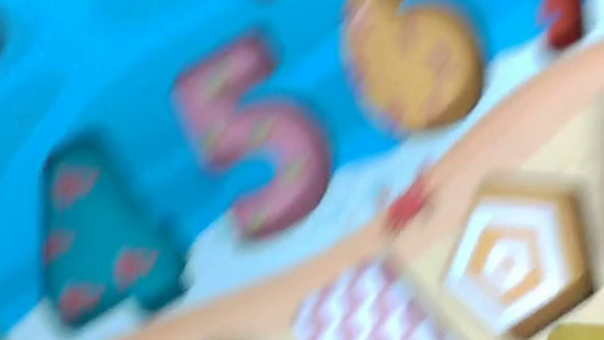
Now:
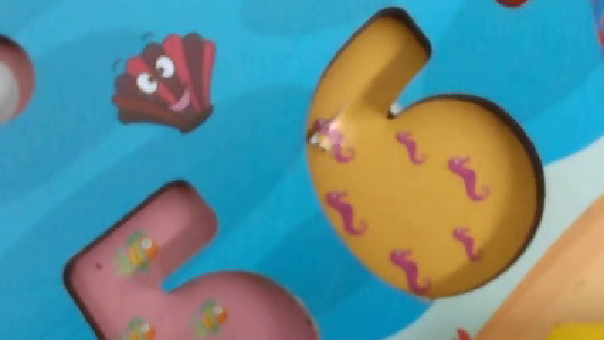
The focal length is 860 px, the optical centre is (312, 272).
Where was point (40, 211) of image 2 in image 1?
[161, 36]
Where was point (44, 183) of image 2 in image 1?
[167, 17]
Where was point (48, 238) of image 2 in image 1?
[163, 56]
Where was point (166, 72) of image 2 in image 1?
out of view
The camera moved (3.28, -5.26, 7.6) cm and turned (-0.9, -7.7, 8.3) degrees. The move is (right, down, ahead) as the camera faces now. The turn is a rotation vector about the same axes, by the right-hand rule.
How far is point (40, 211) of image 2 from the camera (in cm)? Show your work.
Same point in image 1: (161, 36)
Lens distortion: small
Corrected for the turn = (161, 36) rotated by (0.9, 7.7, -8.3) degrees = (244, 41)
Disparity in x = 244 - 40 = 204 px
Pixels from centre = 244 - 312 = -68 px
Depth = (focal length × move right - pixels from centre × move ahead) / disparity = (860 × 3.28 - (-68) × 7.6) / 204 = (2820.8 - (-516.8)) / 204 = 3337.6 / 204 = 16.4 cm
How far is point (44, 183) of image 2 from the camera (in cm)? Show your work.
Same point in image 1: (167, 17)
Lens distortion: small
Corrected for the turn = (167, 17) rotated by (0.9, 7.7, -8.3) degrees = (247, 22)
Disparity in x = 247 - 44 = 203 px
Pixels from centre = 247 - 312 = -65 px
Depth = (focal length × move right - pixels from centre × move ahead) / disparity = (860 × 3.28 - (-65) × 7.6) / 203 = (2820.8 - (-494)) / 203 = 3314.8 / 203 = 16.3 cm
